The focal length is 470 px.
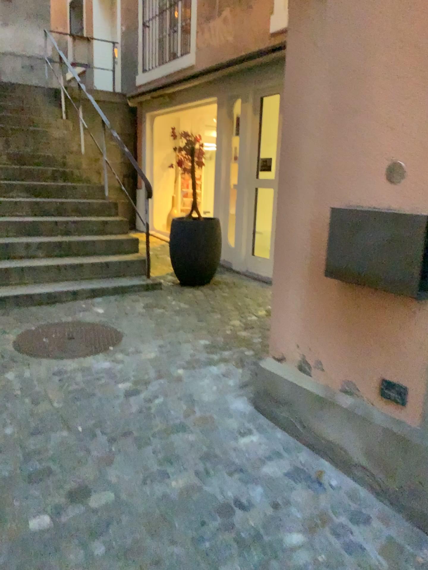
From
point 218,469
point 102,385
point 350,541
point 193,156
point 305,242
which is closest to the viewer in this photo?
point 350,541

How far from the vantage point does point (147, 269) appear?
4.88 m

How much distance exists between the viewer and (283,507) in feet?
5.90

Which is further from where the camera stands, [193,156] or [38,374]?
[193,156]

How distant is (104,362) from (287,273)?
1404mm

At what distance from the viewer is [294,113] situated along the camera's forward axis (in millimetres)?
2096

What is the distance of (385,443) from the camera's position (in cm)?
179

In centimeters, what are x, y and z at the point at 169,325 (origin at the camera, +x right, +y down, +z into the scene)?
(-34, 36, 370)

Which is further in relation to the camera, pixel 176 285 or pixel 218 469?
pixel 176 285

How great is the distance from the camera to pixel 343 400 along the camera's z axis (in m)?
1.98

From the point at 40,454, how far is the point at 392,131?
1919 mm

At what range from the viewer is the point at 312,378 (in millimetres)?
2162

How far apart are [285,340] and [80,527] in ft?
3.81

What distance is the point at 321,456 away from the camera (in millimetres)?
2078

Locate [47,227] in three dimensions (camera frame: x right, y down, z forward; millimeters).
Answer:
(-1728, -537, 4934)

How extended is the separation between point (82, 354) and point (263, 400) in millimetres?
1305

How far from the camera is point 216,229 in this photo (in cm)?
479

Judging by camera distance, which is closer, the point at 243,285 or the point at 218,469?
the point at 218,469

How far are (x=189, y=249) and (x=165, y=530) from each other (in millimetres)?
3170

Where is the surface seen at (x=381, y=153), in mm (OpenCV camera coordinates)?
(621, -463, 1756)

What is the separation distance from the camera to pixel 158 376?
2816 mm

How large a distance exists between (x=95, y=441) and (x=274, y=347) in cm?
93

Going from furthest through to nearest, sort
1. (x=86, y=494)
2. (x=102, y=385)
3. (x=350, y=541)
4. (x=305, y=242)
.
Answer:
1. (x=102, y=385)
2. (x=305, y=242)
3. (x=86, y=494)
4. (x=350, y=541)
